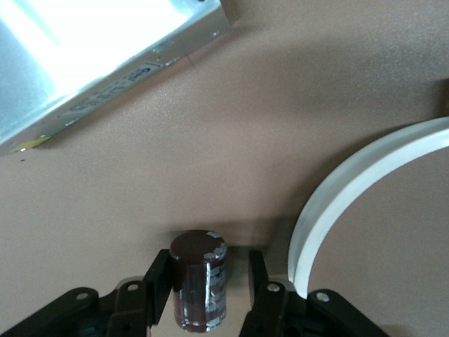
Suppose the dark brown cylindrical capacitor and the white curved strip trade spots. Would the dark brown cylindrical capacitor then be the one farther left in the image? no
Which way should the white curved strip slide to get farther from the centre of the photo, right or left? right
